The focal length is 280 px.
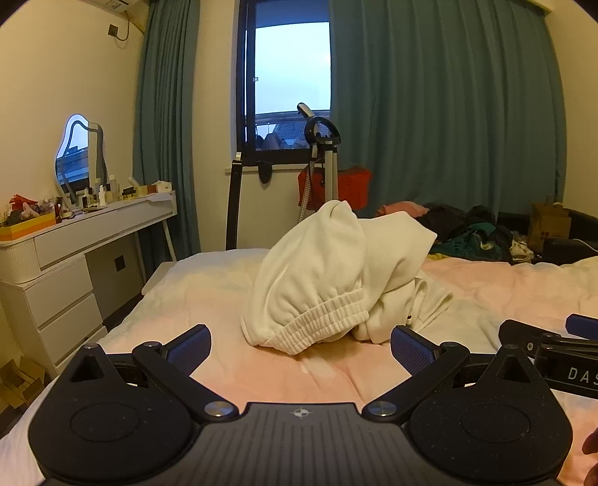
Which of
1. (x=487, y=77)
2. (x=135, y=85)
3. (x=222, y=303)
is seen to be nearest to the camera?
(x=222, y=303)

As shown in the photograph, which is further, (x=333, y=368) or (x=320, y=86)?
(x=320, y=86)

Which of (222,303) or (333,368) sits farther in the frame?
(222,303)

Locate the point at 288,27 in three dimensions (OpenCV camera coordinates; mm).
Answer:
(-97, -1687, 1493)

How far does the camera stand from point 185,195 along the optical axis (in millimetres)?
1799

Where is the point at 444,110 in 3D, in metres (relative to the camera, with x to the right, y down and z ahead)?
(0.863, -0.919, 1.356)

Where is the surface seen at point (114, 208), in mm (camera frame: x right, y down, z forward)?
(-963, -275, 1193)

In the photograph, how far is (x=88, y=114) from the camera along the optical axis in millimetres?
1201

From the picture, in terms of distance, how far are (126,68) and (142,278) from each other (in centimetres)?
163.4

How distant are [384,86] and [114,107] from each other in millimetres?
1788

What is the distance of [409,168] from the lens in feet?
4.963

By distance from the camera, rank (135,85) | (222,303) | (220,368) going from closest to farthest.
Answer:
1. (220,368)
2. (222,303)
3. (135,85)

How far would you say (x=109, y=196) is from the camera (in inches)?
54.28

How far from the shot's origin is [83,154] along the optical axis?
124.0 cm

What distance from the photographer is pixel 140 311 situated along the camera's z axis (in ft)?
1.649

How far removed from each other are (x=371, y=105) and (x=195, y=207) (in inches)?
53.62

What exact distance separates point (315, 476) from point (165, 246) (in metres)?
2.083

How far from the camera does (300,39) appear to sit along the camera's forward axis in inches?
59.70

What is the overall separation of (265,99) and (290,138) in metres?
0.355

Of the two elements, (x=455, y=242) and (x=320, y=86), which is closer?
(x=455, y=242)

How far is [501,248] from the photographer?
42.02 inches

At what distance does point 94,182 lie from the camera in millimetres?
1371

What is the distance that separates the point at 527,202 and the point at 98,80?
116.90 inches
